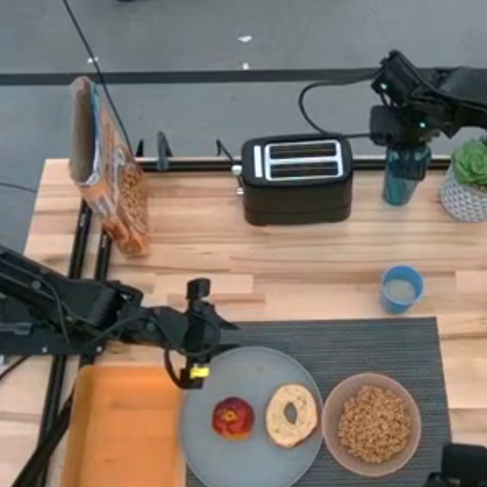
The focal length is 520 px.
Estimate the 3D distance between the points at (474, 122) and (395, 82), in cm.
13.8
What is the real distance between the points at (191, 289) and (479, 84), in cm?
55.6
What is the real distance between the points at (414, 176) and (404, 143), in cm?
6.3
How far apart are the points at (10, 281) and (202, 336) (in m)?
0.275
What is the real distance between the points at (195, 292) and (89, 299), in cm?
17.4
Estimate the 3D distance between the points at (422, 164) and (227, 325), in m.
0.440
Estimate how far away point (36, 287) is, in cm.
72.7
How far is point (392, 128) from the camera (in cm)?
88.6
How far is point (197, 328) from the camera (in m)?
0.805
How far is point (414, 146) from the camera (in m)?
0.920
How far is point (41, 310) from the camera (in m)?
0.872
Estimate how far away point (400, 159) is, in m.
0.912
